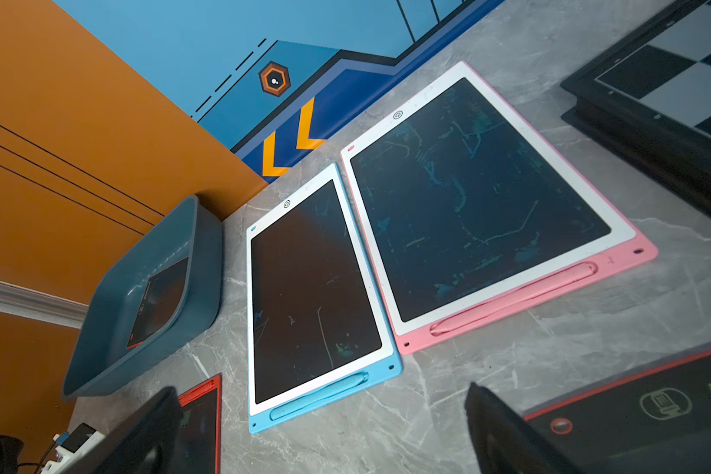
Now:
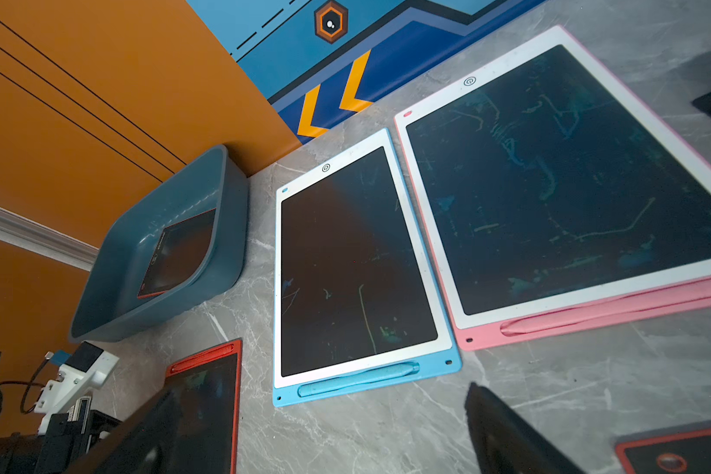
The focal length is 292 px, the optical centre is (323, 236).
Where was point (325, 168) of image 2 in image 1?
[286, 204]
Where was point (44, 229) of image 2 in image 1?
[35, 294]
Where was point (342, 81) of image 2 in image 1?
[294, 126]
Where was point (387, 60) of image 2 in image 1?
[330, 103]
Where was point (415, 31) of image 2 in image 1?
[350, 77]
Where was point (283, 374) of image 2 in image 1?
[257, 401]
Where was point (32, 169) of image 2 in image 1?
[21, 239]
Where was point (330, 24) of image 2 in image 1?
[274, 81]
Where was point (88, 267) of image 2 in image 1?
[78, 325]
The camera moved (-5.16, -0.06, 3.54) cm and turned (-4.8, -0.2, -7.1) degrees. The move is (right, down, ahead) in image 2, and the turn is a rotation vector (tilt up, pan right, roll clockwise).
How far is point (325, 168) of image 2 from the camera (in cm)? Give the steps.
In image 1: (286, 204)
Lens distortion: small
With the camera's turn undone = (286, 204) rotated by (4.8, 0.2, 7.1) degrees = (292, 175)
Disparity in x = 292 − 325 = -33 px
Pixels from centre = 292 − 323 = -31 px
Depth = (focal length × move right − pixels from centre × move ahead) / disparity = (292 × (-5.16) − (-31) × 3.54) / (-33) = (-1506.72 − (-109.74)) / (-33) = -1396.98 / (-33) = 42.3 cm
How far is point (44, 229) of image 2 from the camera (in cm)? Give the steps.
In image 1: (35, 294)
Lens distortion: small
With the camera's turn undone = (35, 294) rotated by (4.8, 0.2, 7.1) degrees = (36, 233)
Disparity in x = 36 − 44 = -8 px, too small to triangulate
Depth ≈ 65.7 cm
